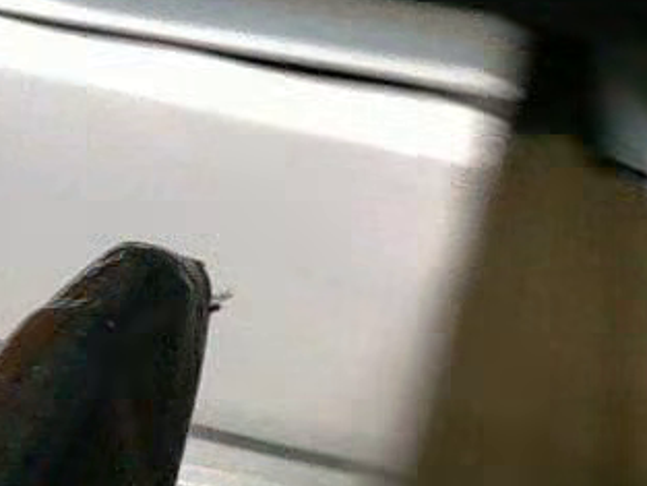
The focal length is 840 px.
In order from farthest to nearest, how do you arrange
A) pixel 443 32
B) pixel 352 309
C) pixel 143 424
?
pixel 352 309, pixel 443 32, pixel 143 424

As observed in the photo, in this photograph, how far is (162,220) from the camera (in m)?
0.27

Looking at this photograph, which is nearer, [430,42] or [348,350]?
[430,42]

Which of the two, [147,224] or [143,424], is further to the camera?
[147,224]

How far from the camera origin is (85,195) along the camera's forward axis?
0.891 feet

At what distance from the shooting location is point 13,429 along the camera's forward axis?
6.5cm

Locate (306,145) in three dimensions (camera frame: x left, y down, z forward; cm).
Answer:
(0.4, -2.7, 23.8)

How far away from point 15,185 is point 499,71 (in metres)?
0.16

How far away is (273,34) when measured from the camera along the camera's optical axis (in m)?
0.24

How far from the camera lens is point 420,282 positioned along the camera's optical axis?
252mm

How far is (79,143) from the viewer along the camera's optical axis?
26.0cm

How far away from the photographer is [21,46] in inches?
9.99

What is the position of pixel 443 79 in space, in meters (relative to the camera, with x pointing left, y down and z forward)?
(-0.033, -0.045, 0.231)

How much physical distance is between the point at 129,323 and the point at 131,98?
0.18 metres

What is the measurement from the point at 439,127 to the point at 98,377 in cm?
17.5

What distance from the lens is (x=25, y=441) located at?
0.213ft

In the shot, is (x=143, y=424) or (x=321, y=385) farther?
(x=321, y=385)

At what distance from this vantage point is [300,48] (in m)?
0.24

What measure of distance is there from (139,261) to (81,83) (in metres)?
0.17

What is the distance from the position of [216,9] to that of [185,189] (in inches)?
2.13

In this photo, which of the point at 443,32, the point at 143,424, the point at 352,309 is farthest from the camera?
the point at 352,309

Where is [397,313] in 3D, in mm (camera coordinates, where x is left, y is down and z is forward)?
(-23, 22, 262)

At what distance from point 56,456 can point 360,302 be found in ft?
0.66
